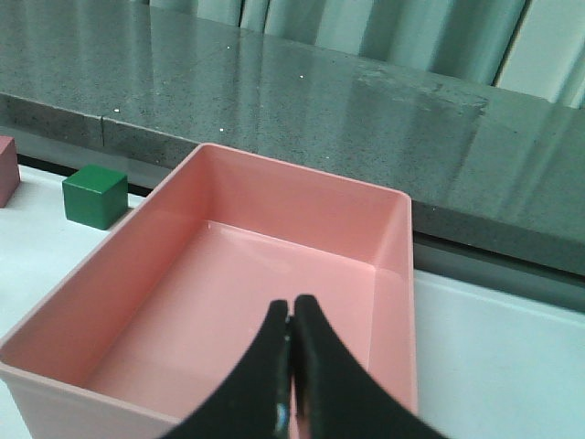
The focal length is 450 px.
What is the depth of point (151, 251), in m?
0.418
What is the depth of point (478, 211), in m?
0.503
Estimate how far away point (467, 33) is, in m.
1.024
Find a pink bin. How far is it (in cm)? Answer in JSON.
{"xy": [129, 345], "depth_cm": 38.2}
